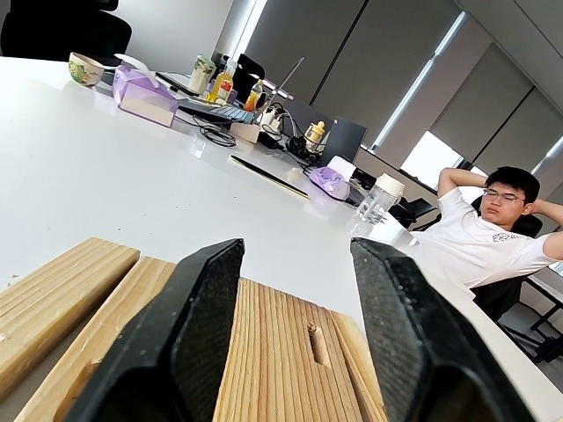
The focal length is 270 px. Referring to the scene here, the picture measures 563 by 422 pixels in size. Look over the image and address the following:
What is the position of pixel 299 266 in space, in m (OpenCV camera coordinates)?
(0.012, 0.052, 0.355)

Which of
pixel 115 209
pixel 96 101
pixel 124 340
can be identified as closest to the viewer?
pixel 124 340

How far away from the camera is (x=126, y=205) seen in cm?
27.2

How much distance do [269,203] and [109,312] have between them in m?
0.37

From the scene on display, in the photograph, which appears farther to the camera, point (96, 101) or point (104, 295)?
point (96, 101)

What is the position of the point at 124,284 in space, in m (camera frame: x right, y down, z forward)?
(-0.106, 0.036, 0.171)

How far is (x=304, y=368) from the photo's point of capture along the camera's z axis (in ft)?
0.61

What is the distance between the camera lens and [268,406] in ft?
0.50

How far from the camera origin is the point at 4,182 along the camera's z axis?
0.21m

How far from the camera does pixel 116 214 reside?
252mm

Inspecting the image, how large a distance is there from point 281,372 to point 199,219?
20.9cm

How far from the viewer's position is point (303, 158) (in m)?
1.19

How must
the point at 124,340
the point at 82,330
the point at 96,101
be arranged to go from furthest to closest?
the point at 96,101 > the point at 82,330 > the point at 124,340

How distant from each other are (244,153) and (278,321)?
609 millimetres

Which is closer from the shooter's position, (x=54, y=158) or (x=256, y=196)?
(x=54, y=158)

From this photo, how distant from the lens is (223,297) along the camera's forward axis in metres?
0.08

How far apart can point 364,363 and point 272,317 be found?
8.9cm

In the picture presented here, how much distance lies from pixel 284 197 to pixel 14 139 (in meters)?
0.42

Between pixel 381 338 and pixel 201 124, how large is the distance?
793 mm

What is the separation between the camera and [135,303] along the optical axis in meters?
0.16

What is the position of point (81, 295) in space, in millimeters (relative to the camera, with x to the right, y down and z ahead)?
(-117, 38, 150)

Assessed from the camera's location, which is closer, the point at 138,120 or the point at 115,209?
the point at 115,209

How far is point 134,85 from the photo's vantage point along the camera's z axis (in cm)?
49.4
